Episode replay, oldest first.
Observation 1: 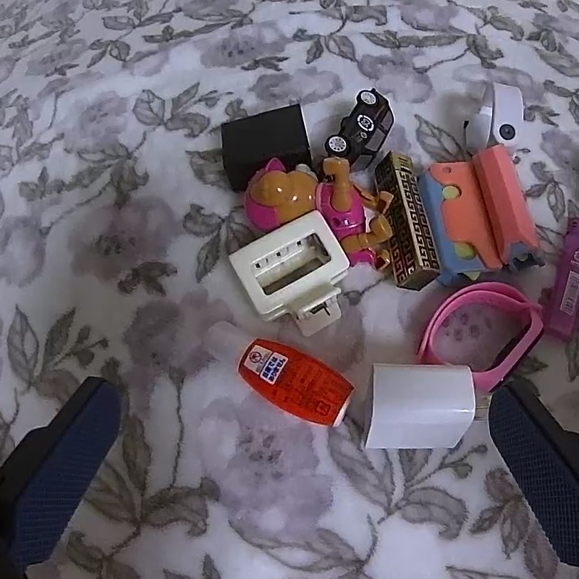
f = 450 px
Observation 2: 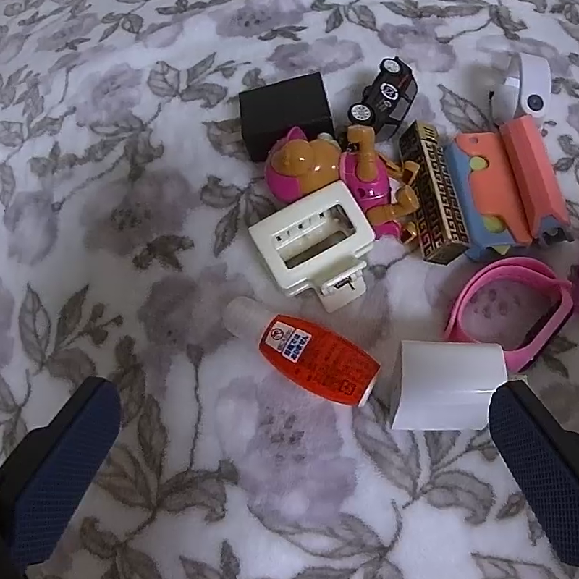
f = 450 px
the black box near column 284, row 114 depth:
23.5 centimeters.
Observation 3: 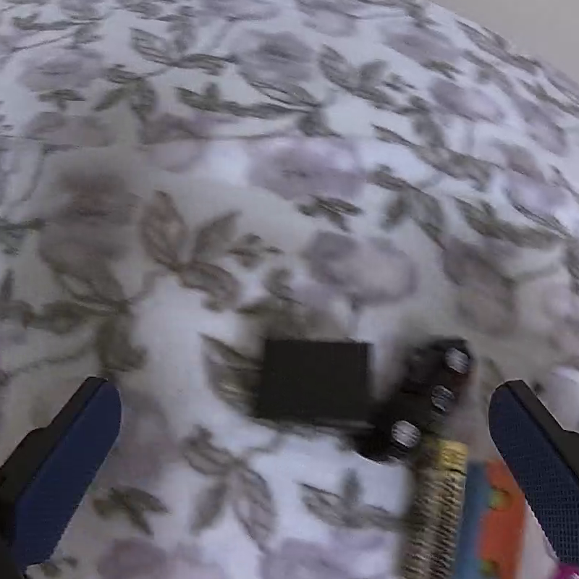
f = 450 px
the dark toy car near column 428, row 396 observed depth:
18.7 centimeters.
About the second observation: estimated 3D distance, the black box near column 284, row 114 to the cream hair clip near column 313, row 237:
7.5 centimeters.
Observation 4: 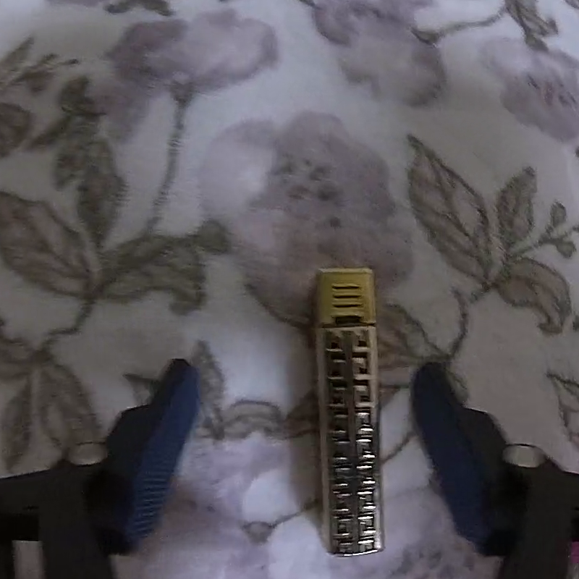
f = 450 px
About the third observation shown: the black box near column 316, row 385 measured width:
5.0 centimeters.
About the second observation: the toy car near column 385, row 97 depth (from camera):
23.4 centimeters.
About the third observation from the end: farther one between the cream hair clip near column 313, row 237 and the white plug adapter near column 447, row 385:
The cream hair clip.
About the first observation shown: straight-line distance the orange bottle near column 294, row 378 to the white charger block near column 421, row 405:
5.7 centimeters.
